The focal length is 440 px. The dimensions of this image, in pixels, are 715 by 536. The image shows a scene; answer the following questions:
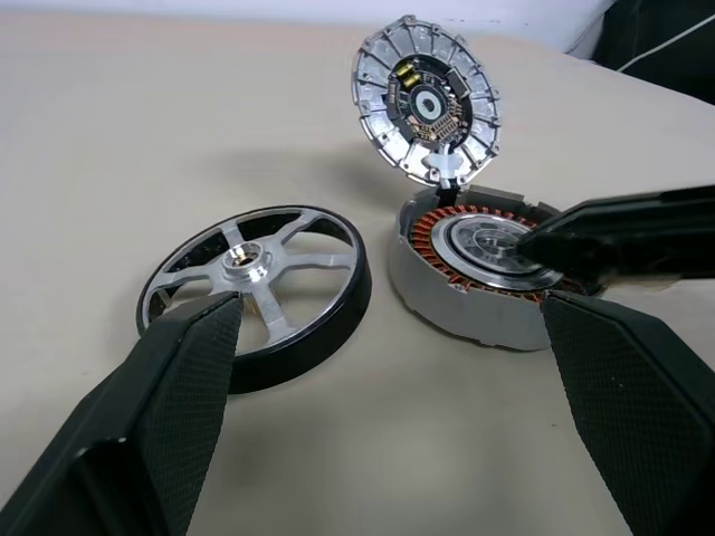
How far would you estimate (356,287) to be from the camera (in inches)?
5.49

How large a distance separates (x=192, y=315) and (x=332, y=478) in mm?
68

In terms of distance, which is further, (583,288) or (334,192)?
(334,192)

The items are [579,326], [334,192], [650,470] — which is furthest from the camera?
[334,192]

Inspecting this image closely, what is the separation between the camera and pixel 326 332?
0.131m

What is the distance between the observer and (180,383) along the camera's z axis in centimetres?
6.8

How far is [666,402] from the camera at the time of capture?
62mm

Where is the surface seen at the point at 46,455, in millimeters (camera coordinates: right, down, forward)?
(-41, 24, 57)

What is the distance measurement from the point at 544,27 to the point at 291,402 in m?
0.946

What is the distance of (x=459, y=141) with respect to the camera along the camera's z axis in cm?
23.0

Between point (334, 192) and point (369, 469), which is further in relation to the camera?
point (334, 192)

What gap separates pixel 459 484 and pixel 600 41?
3.438 ft

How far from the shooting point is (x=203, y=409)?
0.256 feet

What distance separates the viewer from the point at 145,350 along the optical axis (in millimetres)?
69

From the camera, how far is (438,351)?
0.168 m

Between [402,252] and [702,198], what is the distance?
0.100m

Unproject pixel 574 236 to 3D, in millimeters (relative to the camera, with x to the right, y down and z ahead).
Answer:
(78, -13, 155)
